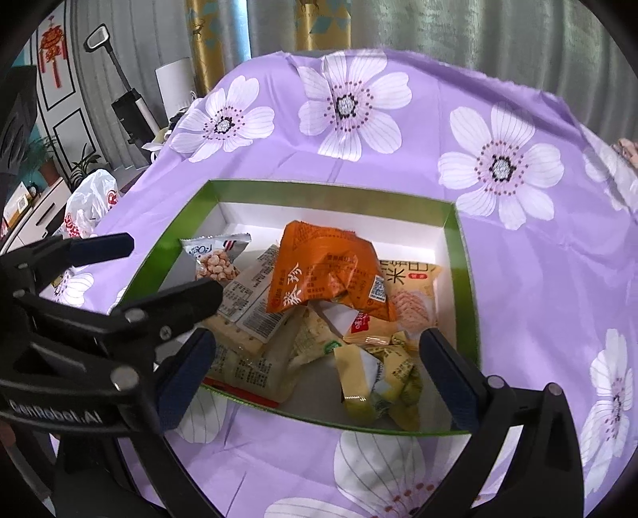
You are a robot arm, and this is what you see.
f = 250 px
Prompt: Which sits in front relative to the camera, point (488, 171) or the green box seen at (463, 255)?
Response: The green box seen at (463, 255).

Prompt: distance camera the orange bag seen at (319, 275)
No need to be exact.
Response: 16 cm.

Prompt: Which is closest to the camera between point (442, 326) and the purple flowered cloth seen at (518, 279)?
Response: Point (442, 326).

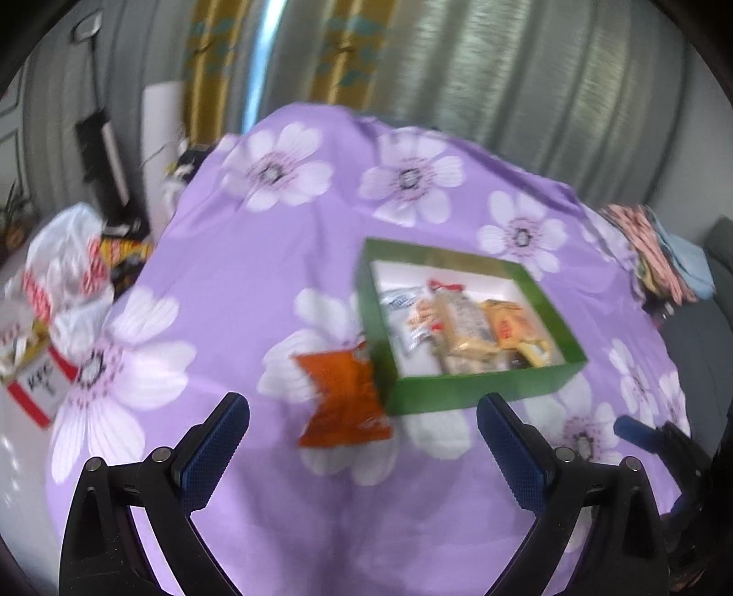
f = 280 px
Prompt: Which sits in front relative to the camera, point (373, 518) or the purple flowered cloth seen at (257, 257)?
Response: Point (373, 518).

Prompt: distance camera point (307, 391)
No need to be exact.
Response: 26 cm.

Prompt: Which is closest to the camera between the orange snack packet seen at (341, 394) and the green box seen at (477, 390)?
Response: The orange snack packet.

